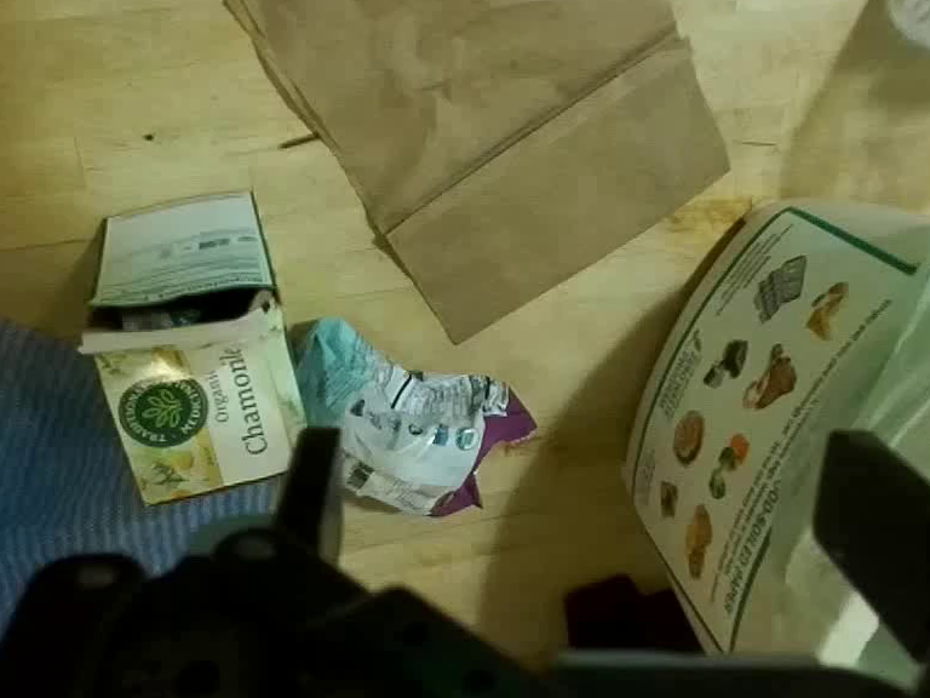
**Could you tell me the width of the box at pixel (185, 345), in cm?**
Roughly 6.6cm

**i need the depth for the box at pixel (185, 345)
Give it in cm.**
Roughly 31.2cm

